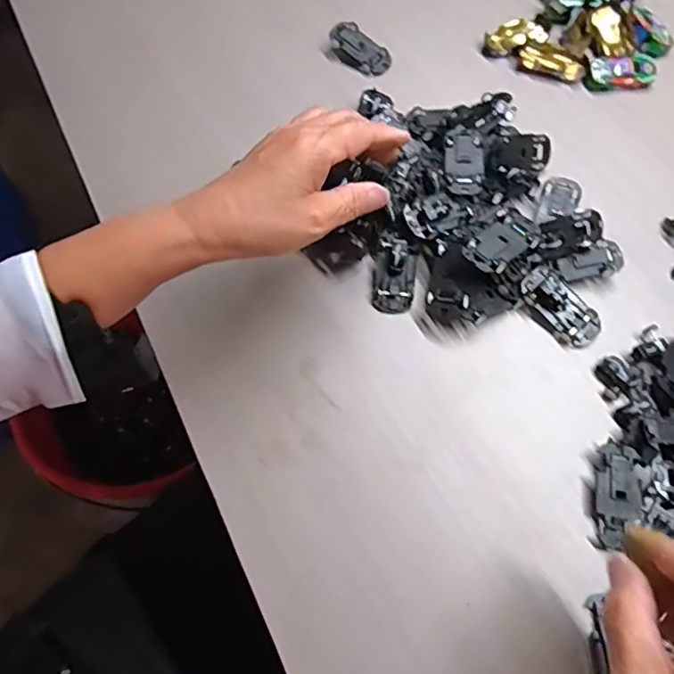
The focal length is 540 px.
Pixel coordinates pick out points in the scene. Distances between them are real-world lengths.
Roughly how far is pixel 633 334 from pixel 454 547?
207mm

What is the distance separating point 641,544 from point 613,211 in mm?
298

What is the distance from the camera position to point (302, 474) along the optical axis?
370 mm

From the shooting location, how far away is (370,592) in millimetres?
347

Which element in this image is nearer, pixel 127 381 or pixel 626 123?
pixel 626 123

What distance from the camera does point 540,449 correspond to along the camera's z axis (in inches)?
14.79

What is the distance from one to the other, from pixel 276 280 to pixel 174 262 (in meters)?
0.13

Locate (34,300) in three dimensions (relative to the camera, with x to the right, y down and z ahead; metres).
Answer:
(-0.164, -0.020, 0.295)

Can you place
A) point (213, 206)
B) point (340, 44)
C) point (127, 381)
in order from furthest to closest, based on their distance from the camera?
point (127, 381)
point (340, 44)
point (213, 206)

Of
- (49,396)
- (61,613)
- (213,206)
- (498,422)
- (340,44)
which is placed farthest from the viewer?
(340,44)

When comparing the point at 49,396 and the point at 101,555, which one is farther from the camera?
the point at 101,555

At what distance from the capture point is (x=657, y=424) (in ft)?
1.19

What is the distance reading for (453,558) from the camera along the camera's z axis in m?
0.35

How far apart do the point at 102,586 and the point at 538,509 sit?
38.3 cm

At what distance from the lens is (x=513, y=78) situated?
522 mm

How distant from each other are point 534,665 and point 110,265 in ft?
1.11

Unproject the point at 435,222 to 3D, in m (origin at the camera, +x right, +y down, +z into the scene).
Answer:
(0.074, -0.086, 0.411)

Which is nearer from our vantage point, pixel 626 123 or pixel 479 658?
pixel 479 658

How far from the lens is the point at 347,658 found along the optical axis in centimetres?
33.0

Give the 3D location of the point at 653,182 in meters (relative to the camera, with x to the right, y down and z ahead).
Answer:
(0.276, -0.135, 0.474)

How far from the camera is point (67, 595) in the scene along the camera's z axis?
48.9 centimetres

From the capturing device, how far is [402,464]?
37.3 centimetres

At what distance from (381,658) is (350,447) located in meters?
0.13
